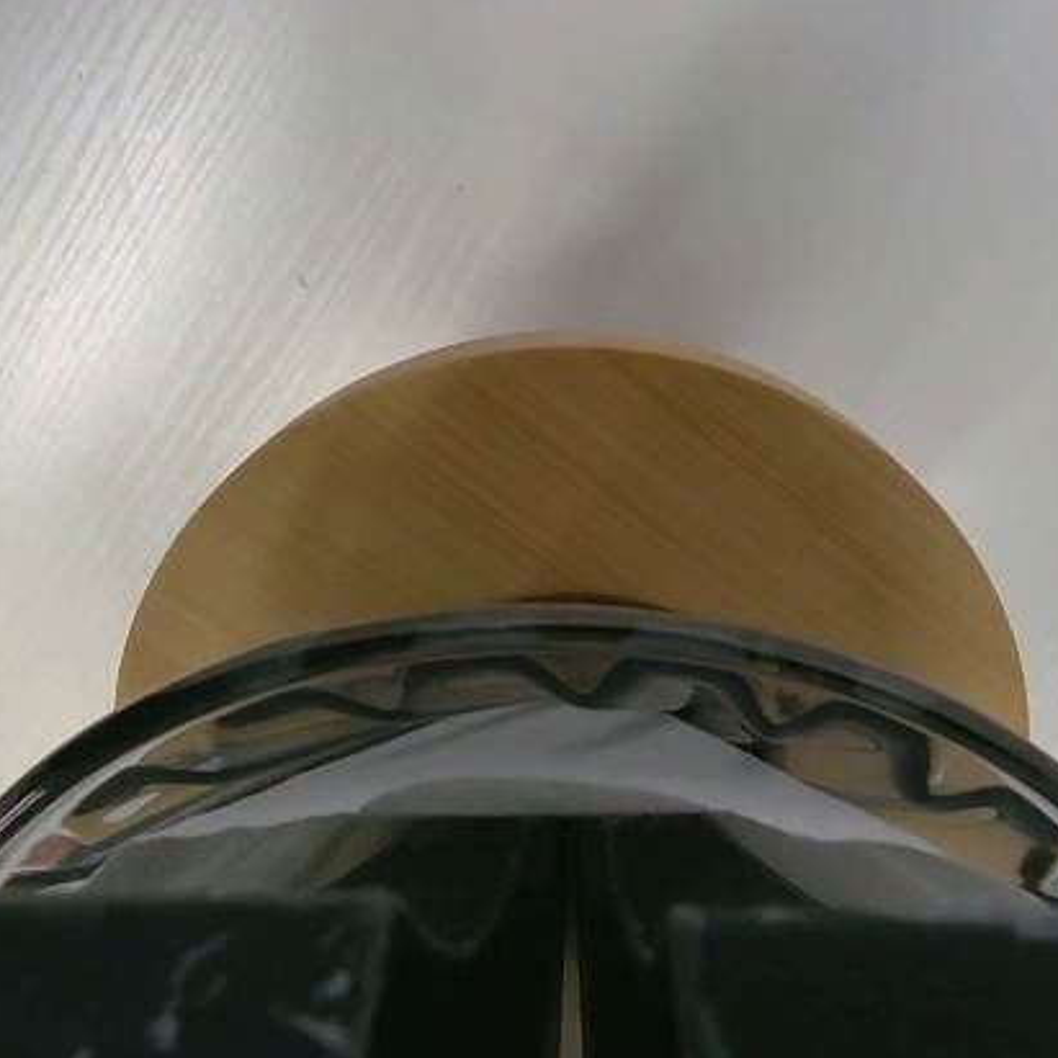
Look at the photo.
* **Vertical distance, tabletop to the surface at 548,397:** 0.149m.
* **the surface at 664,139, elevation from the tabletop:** 0.000m.
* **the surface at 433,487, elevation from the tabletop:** 0.148m.
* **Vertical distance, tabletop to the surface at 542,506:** 0.148m.
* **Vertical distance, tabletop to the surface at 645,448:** 0.148m.
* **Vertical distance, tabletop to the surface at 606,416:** 0.149m.
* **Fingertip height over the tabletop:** 0.126m.
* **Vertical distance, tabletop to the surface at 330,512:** 0.148m.
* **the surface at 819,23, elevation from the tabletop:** 0.000m.
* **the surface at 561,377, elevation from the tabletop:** 0.149m.
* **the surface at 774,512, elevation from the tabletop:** 0.148m.
